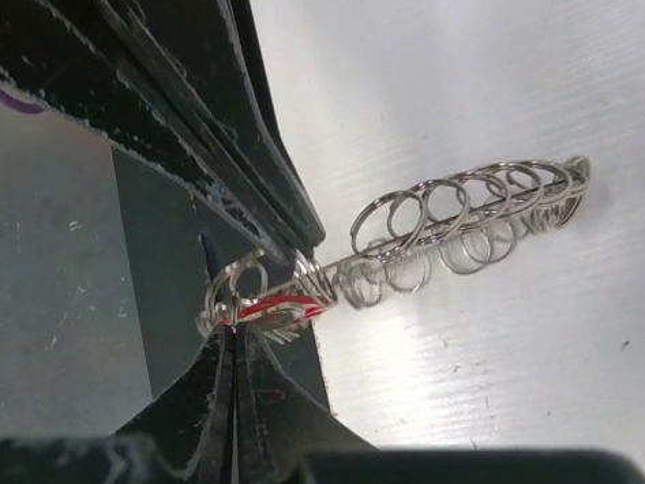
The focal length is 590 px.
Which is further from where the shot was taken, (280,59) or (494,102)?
(280,59)

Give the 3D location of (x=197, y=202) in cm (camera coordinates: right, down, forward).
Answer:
(-7.9, -2.5, 36.3)

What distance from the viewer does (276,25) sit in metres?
0.342

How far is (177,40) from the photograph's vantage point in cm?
10.3

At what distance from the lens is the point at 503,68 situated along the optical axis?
28.2 centimetres

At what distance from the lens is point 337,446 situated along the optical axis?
0.242ft

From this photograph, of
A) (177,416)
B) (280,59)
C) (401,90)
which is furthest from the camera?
(280,59)

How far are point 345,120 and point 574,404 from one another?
17.2 centimetres

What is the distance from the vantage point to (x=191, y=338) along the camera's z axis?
36.0 centimetres

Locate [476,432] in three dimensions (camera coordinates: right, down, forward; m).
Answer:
(0.070, 0.089, 0.280)

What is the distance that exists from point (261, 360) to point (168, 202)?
27.9cm

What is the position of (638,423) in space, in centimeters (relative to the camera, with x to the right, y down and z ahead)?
(12.6, 7.3, 25.2)

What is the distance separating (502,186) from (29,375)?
1.234 ft

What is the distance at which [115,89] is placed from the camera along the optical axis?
10.5 centimetres

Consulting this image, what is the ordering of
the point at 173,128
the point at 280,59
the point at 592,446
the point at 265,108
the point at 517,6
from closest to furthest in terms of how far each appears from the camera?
the point at 173,128
the point at 265,108
the point at 592,446
the point at 517,6
the point at 280,59

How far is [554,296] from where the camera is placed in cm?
26.8

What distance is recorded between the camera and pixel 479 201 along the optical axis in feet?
0.927

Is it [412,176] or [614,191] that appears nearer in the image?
[614,191]

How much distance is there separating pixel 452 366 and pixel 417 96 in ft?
0.431

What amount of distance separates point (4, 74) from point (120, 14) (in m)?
0.022

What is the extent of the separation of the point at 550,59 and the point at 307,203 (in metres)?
0.179

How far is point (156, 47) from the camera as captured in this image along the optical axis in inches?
4.04

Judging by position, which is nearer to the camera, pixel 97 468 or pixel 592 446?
pixel 97 468
